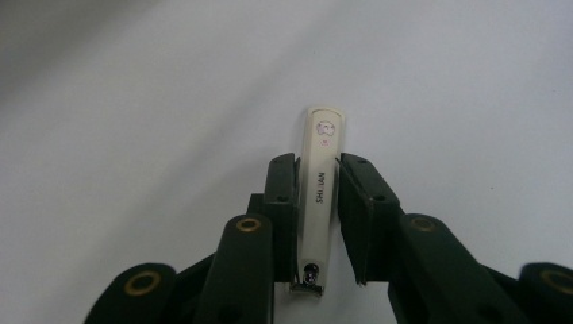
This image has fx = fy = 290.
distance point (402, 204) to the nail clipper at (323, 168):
4 centimeters
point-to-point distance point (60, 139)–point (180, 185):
5 centimeters
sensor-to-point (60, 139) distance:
11 centimeters
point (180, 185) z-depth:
11 centimeters
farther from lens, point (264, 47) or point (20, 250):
point (264, 47)
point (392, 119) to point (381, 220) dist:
7 centimeters
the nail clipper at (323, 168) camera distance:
9 centimeters
